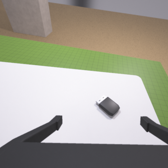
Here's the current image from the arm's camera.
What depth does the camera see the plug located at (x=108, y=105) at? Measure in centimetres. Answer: Its depth is about 21.5 cm.
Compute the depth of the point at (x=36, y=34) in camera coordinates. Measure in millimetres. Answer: Maybe 1982 mm.
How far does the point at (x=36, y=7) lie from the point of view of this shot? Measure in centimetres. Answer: About 167.4 cm from the camera.
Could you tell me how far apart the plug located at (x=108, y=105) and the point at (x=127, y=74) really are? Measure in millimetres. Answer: Straight line: 131 mm.
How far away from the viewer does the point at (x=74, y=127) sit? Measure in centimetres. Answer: Looks like 19.1 cm.
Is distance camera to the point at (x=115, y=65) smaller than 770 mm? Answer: Yes.
